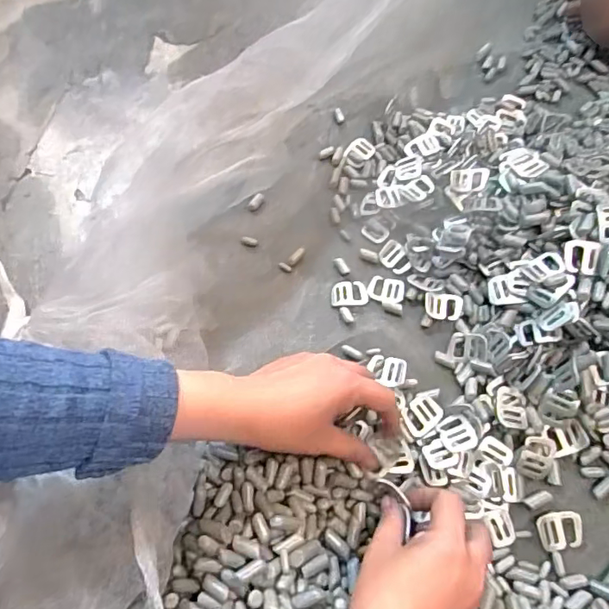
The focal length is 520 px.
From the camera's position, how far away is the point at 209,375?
13.30 inches

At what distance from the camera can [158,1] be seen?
65.9cm

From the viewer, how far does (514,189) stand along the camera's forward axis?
1.512ft

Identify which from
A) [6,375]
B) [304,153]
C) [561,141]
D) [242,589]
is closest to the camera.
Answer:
[6,375]

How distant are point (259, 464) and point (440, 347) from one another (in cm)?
18.8

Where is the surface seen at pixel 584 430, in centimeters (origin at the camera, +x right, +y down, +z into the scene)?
(22.1, 9.9, 40.8)

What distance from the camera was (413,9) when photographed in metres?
0.617

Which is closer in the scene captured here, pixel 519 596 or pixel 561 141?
pixel 519 596

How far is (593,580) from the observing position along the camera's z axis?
0.375 m

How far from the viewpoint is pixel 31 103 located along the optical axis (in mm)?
595

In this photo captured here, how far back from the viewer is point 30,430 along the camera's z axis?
0.860 feet

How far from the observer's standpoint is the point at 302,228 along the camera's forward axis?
520 mm

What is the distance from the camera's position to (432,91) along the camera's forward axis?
604mm

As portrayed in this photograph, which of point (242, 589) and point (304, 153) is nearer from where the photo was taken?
point (242, 589)

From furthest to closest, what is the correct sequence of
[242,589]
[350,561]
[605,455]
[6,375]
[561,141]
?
[561,141] → [605,455] → [350,561] → [242,589] → [6,375]

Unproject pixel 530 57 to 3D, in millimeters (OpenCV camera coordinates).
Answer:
(264, -289, 606)

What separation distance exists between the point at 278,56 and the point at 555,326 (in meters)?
0.339

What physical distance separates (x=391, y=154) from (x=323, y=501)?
0.356 meters

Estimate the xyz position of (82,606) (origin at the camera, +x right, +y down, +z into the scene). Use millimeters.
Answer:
(-119, 161, 276)

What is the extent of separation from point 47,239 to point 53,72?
0.233 meters

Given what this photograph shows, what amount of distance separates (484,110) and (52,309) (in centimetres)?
47.8

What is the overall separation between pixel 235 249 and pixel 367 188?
0.499ft

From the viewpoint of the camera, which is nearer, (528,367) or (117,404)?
(117,404)
